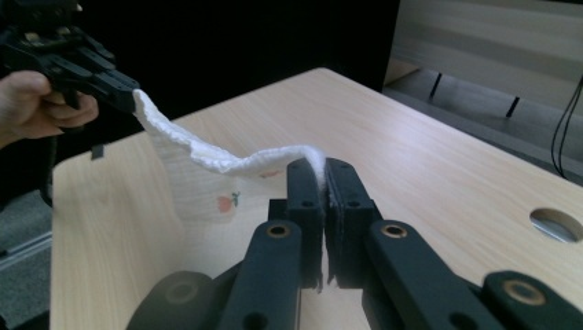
depth order the spot at (x=62, y=224) vs the spot at (x=553, y=21) - farther = The spot at (x=553, y=21).
depth order the spot at (x=215, y=142) vs the spot at (x=521, y=124) - farther = The spot at (x=521, y=124).
depth order the spot at (x=347, y=304) vs the spot at (x=260, y=65) - farther = The spot at (x=260, y=65).
the spot at (x=366, y=237) z-depth = 71 mm.
3D dist the spot at (x=521, y=124) to the spot at (x=366, y=237) = 1864 mm.
